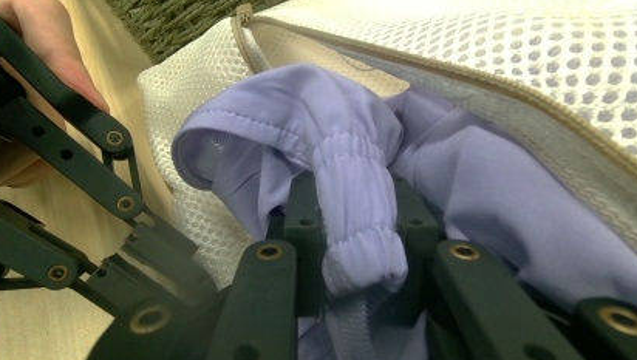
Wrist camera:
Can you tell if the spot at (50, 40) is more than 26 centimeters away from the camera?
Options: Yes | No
No
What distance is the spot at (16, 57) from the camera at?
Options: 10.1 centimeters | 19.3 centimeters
10.1 centimeters
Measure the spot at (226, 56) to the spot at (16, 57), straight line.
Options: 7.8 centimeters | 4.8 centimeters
7.8 centimeters
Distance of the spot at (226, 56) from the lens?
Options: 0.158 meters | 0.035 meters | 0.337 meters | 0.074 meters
0.158 meters
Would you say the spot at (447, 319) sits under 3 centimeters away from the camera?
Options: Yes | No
No
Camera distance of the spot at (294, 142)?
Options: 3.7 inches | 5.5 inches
3.7 inches
